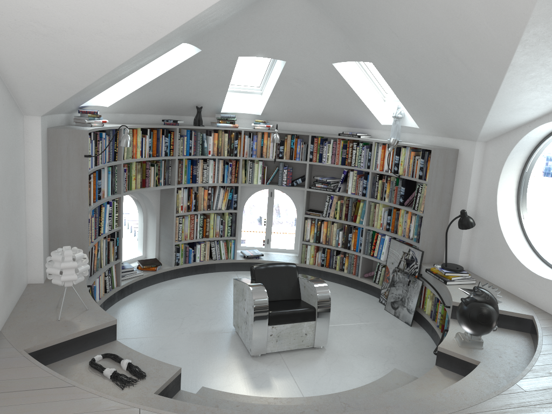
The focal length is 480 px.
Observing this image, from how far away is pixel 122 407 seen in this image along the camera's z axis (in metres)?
2.66

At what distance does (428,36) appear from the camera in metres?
3.82

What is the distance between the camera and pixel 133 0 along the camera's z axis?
8.25 feet

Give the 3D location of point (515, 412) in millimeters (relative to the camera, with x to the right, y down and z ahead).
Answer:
(1436, 1321, 2870)

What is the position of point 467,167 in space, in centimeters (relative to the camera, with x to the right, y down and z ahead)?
(214, -28, 536)

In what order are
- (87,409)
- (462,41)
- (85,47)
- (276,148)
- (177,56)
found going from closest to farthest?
(87,409) < (85,47) < (462,41) < (177,56) < (276,148)

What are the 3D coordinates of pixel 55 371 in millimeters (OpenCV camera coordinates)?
(-1502, 1214, 3251)

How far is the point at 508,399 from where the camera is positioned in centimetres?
300

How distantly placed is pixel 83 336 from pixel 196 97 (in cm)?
348

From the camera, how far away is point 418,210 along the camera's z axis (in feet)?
18.6

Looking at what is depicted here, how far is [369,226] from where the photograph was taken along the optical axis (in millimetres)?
6367

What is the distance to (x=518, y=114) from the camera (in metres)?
4.43

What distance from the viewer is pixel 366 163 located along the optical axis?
20.7 feet

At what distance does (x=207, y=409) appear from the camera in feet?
9.71

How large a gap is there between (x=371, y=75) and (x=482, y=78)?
217cm

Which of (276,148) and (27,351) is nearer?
(27,351)

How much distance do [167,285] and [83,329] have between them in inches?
107

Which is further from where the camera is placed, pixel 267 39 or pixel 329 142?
pixel 329 142

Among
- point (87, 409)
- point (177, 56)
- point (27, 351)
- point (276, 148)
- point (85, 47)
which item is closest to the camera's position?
point (87, 409)

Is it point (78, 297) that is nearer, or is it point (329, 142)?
point (78, 297)

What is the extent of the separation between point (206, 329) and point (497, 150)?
3.64 metres

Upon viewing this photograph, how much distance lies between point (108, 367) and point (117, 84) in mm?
3166

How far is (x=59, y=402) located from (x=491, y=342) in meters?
3.42
